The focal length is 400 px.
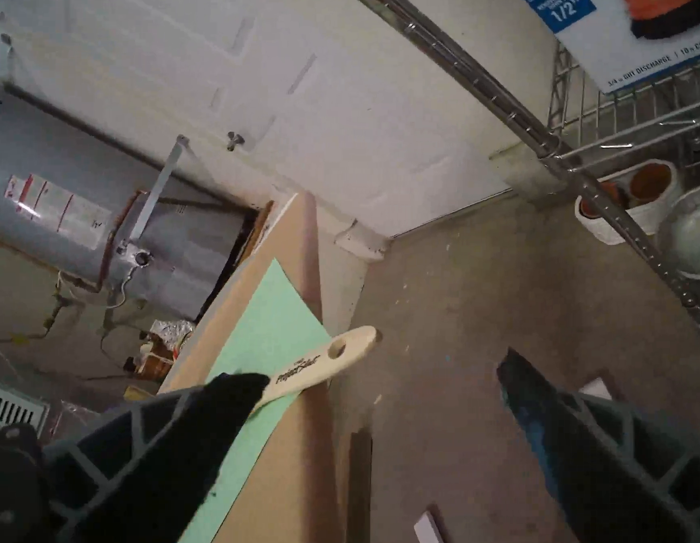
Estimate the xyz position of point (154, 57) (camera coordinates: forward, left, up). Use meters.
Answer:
(1.277, 0.677, 0.731)

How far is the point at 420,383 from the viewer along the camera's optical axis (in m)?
1.303

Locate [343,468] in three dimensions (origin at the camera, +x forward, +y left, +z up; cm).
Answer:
(145.5, 3.3, -75.2)

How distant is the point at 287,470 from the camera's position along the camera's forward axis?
0.180 metres

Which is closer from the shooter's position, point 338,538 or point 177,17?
point 338,538

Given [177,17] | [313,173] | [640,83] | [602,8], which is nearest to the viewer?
[602,8]

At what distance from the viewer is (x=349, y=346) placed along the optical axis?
185 mm

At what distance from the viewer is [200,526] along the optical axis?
9.45 inches

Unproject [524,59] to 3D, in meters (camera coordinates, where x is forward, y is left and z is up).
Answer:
(0.809, -0.385, 0.477)

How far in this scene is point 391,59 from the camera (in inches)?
38.23

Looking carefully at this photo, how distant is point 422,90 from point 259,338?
0.932 metres

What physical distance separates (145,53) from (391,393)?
58.14 inches

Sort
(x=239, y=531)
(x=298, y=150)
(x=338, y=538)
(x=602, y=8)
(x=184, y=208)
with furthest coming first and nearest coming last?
(x=184, y=208)
(x=298, y=150)
(x=602, y=8)
(x=239, y=531)
(x=338, y=538)

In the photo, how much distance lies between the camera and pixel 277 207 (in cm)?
187.2

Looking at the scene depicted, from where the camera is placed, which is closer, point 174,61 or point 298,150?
point 174,61

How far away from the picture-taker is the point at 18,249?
1.648 meters

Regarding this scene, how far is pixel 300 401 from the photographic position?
207 mm

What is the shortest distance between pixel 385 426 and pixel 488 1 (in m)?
1.281

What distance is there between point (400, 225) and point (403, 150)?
516mm

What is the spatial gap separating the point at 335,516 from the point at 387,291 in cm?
163.3

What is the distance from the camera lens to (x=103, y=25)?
1188 millimetres

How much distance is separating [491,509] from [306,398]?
90.6 cm

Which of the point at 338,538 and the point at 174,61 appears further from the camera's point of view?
the point at 174,61
